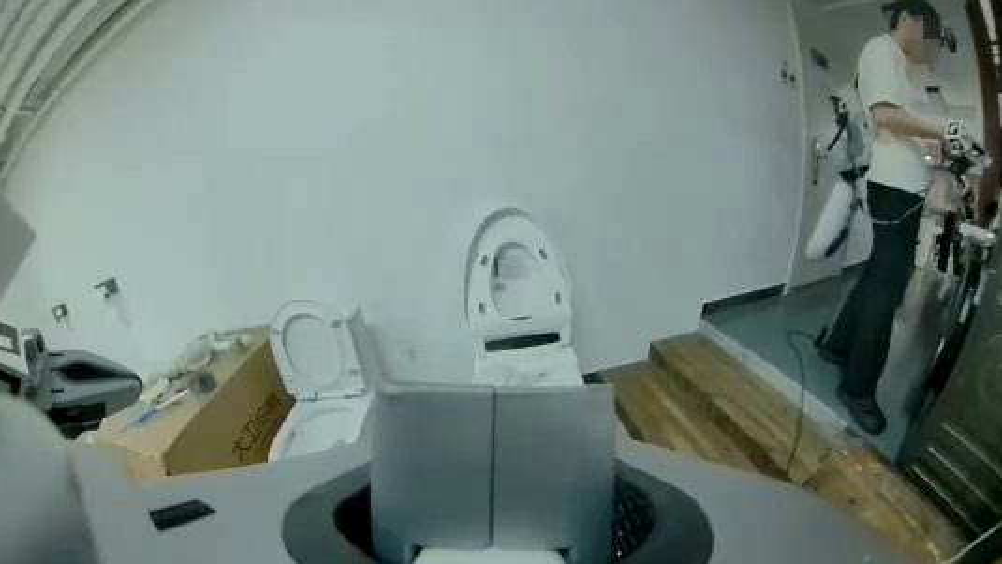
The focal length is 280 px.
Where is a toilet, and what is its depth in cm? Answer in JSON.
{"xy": [521, 328], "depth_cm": 110.7}
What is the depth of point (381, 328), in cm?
126.9
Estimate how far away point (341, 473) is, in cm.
6.9
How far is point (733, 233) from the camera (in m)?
1.374
